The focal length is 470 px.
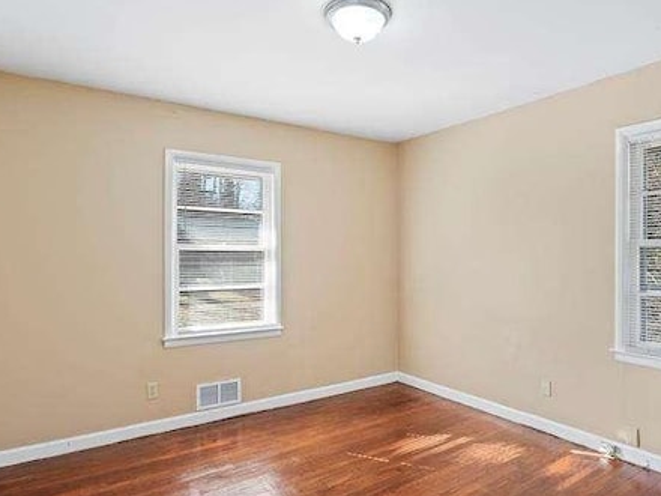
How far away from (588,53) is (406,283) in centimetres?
277

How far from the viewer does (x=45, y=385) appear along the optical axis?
329 cm

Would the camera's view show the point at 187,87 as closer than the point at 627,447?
No

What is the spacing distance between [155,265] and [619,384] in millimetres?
3443

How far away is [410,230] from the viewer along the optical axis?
15.9ft

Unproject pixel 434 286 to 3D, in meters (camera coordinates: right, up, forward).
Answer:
(1.04, -0.38, 4.54)

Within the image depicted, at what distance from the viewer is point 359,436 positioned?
137 inches

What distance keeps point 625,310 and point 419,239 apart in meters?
2.10

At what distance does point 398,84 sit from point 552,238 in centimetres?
161

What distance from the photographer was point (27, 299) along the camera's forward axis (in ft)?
10.7

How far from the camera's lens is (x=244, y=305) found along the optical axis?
4189 mm

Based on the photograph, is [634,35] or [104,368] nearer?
[634,35]

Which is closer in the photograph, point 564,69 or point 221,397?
point 564,69

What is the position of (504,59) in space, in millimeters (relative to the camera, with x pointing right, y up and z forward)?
(1082, 1168, 2858)

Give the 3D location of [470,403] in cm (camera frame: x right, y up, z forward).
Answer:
(126, -139, 406)

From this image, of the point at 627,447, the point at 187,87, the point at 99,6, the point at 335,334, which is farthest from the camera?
the point at 335,334

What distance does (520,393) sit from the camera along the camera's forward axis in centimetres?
364

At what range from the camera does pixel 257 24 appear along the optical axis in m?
2.53

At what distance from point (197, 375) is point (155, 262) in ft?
3.17

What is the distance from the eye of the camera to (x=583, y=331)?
10.5 ft

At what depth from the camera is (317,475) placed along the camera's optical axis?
2.87m

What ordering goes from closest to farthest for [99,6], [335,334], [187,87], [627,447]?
[99,6], [627,447], [187,87], [335,334]

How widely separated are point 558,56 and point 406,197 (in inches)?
90.5
